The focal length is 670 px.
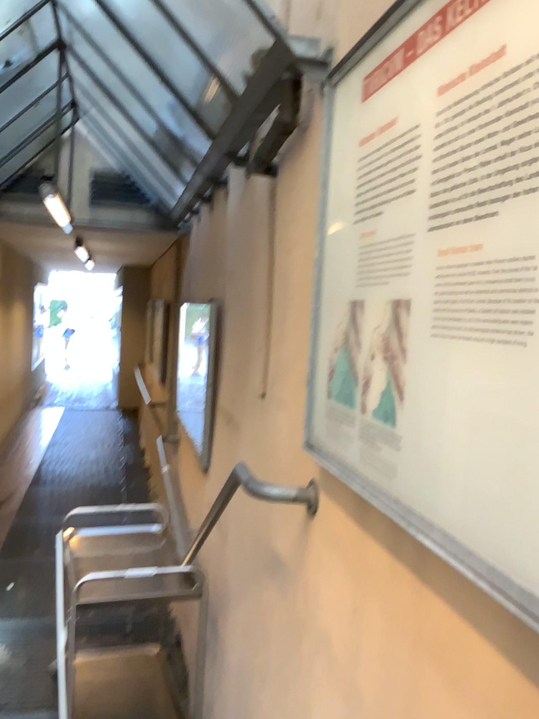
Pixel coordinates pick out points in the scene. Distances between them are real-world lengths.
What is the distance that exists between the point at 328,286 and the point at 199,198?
9.32 feet

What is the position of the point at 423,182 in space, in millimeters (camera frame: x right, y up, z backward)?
(243, 280, -1066)

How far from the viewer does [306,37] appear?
1.91 metres

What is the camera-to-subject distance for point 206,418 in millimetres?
3551

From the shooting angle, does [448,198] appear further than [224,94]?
No

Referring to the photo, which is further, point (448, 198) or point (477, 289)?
point (448, 198)

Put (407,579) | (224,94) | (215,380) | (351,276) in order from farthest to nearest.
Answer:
(215,380) > (224,94) > (351,276) > (407,579)

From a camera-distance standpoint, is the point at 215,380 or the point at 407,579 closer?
the point at 407,579

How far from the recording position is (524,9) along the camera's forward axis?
82cm

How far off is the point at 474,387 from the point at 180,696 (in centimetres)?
282

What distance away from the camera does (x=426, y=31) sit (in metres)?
1.08

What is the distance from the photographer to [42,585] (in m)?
4.53

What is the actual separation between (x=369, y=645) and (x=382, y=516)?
10.6 inches

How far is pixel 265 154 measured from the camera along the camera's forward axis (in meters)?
2.22

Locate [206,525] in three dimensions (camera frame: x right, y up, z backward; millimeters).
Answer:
(-227, -594, -2406)

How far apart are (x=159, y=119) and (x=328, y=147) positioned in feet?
6.16

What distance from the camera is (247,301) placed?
277cm

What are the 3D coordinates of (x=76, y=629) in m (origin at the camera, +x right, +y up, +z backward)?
(-1.15, -1.61, -4.00)

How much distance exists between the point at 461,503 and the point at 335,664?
0.75 meters

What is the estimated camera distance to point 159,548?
3.39 metres

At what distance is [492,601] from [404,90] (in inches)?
32.4

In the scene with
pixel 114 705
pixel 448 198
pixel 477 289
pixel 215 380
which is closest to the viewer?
pixel 477 289

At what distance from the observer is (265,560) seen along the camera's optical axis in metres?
2.16
